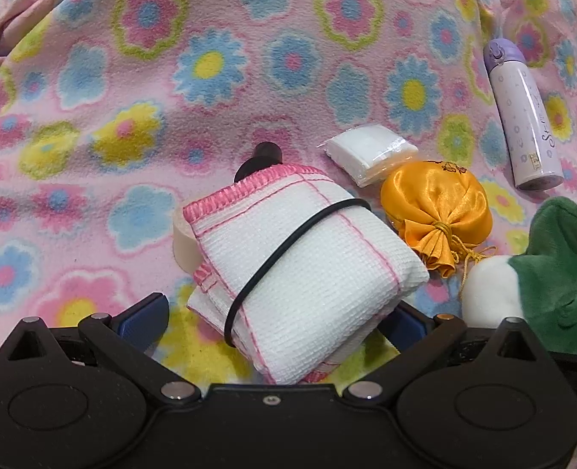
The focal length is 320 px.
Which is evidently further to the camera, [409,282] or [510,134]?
[510,134]

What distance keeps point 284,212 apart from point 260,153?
0.122 m

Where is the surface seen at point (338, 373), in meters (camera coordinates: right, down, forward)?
(0.022, 0.060, 0.127)

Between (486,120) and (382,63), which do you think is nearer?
(382,63)

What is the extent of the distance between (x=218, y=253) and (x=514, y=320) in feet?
0.343

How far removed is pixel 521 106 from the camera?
26.0 cm

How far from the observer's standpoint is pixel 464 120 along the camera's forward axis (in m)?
0.273

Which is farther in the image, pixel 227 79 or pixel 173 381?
pixel 227 79

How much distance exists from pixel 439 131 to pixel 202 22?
0.783 feet

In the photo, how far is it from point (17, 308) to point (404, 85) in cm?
33.5

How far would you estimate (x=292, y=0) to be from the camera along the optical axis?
217 mm

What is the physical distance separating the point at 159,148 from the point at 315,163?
124 mm

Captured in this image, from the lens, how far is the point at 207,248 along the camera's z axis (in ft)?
0.361

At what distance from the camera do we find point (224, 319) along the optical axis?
11.0cm

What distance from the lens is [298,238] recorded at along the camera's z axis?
0.105 meters

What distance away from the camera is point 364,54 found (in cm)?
24.3

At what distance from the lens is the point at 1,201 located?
0.145 m

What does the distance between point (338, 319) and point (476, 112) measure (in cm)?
29.5

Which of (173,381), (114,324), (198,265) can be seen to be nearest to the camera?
(173,381)

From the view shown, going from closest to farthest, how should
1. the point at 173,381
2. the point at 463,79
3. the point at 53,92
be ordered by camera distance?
the point at 173,381, the point at 53,92, the point at 463,79

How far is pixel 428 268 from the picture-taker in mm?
168

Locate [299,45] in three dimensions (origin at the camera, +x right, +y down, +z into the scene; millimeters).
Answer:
(11, -155, 229)

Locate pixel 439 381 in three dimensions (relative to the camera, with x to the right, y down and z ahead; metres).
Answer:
(0.034, 0.033, 0.060)
